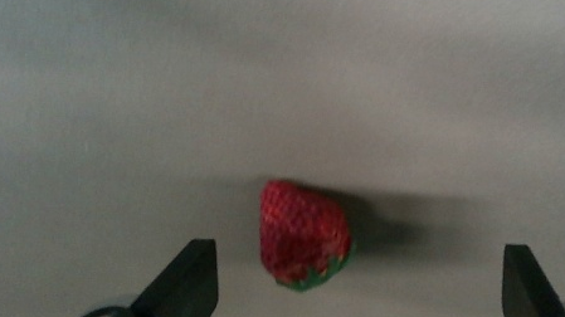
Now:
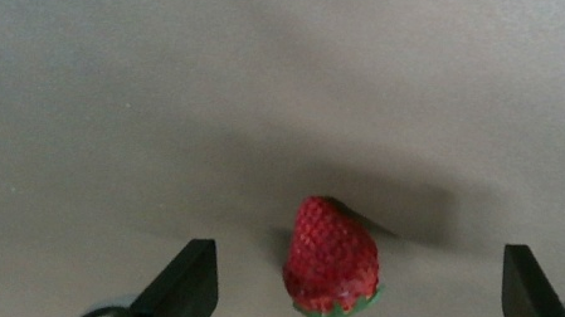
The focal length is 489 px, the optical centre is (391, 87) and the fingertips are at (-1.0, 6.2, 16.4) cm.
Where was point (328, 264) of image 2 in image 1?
[292, 235]
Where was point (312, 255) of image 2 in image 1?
[276, 231]
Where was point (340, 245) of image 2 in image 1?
[300, 215]
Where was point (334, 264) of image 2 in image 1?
[297, 233]
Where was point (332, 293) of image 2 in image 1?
[303, 259]
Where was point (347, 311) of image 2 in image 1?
[322, 274]
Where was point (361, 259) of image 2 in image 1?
[323, 222]
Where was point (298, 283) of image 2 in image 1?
[270, 259]
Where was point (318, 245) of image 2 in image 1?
[281, 221]
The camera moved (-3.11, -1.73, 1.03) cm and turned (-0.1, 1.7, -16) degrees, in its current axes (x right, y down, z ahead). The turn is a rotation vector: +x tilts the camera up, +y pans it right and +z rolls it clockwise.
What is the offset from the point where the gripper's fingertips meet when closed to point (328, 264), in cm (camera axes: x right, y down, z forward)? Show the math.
In image 1: (292, 235)
Lens distortion: small
With the camera's turn undone = (292, 235) rotated by (0.1, -1.7, 16) degrees = (240, 200)
Parallax in x = 240 - 328 = -88 px
Pixels from centre = 240 - 391 = -151 px
Depth = (focal length * move right - pixels from centre * move ahead) / parallax = (489 * (-3.11) - (-151) * 1.03) / (-88) = (-1520.79 - (-155.53)) / (-88) = -1365.26 / (-88) = 15.5 cm
Right of the camera = (x - centre x) * depth / focal length = (328 - 391) * 15.5 / 489 = -2.0 cm
Down from the camera = (y - centre y) * depth / focal length = (264 - 87) * 15.5 / 489 = 5.6 cm
From the fingertips = (right, down, depth) - fingertips = (-2.0, 5.6, 15.5) - (-1.0, 6.2, 16.4) = (-1.0, -0.6, -0.9) cm
Would the fingertips close on that exact spot? yes
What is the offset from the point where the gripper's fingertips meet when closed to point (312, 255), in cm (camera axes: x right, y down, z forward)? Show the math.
In image 1: (276, 231)
Lens distortion: small
With the camera's turn undone = (276, 231) rotated by (0.1, -1.7, 16) degrees = (225, 192)
Parallax in x = 225 - 312 = -87 px
Pixels from centre = 225 - 391 = -166 px
Depth = (focal length * move right - pixels from centre * move ahead) / parallax = (489 * (-3.11) - (-166) * 1.03) / (-87) = (-1520.79 - (-170.98)) / (-87) = -1349.81 / (-87) = 15.5 cm
Right of the camera = (x - centre x) * depth / focal length = (312 - 391) * 15.5 / 489 = -2.5 cm
Down from the camera = (y - centre y) * depth / focal length = (255 - 87) * 15.5 / 489 = 5.3 cm
From the fingertips = (right, down, depth) - fingertips = (-2.5, 5.3, 15.5) - (-1.0, 6.2, 16.4) = (-1.5, -0.9, -0.9) cm
Would the fingertips close on that exact spot? yes
